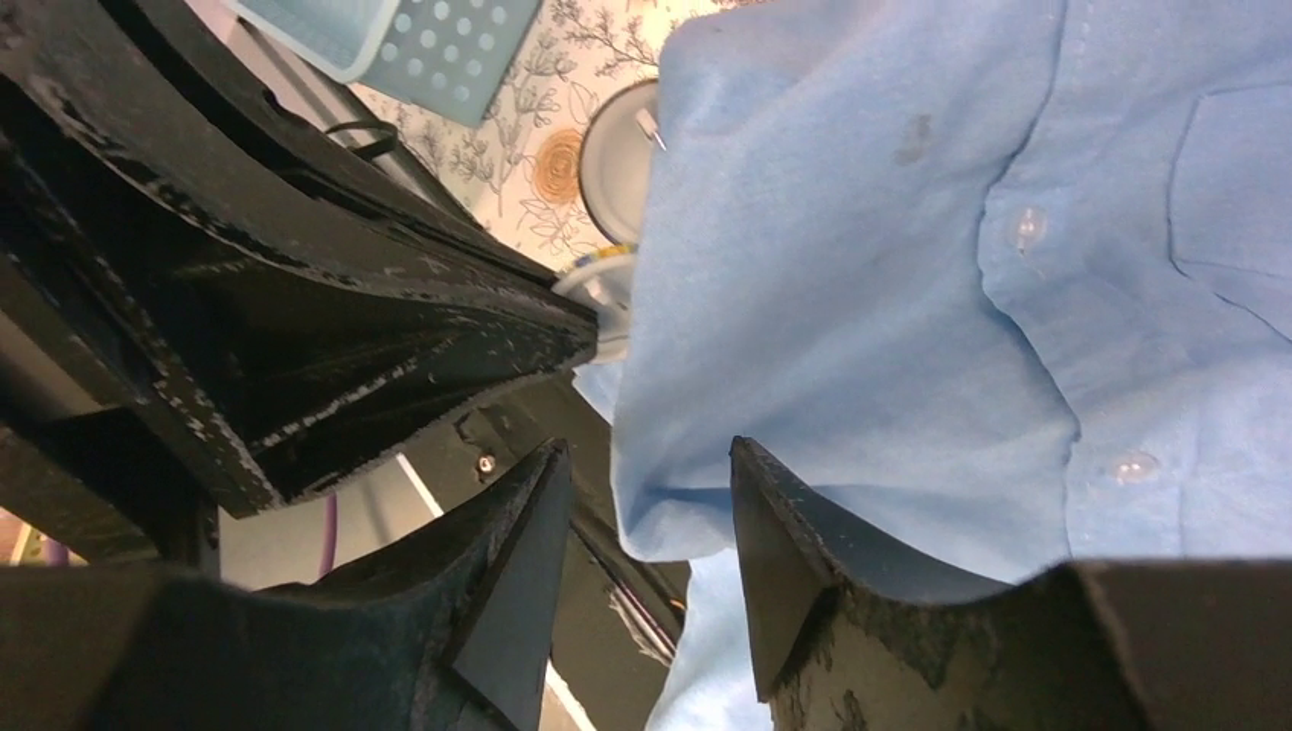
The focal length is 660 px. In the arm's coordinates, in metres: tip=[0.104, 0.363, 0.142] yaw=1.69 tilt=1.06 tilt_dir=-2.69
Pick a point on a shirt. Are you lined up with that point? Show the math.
Shirt: at (962, 288)
Where the gripper would land, going straight down: (683, 452)
Offset right in the picture ~ 0.060 m
Offset up in the picture ~ 0.043 m
Picture right, in the arm's axes = (cos(yaw), sin(yaw)) = (cos(1.69), sin(1.69)) = (-0.119, 0.993)
Picture up, in the arm's axes = (-sin(yaw), cos(yaw)) = (-0.993, -0.119)
Move = offset right * picture right + offset up * picture up = 0.060 * (-0.119, 0.993) + 0.043 * (-0.993, -0.119) = (-0.050, 0.054) m
Goal = tip + move = (0.104, 0.363) + (-0.050, 0.054) = (0.054, 0.417) m
Distance to move = sqrt((-0.050)**2 + 0.054**2) = 0.074 m
Lined up (within 0.02 m)? 0.074 >= 0.02, so no
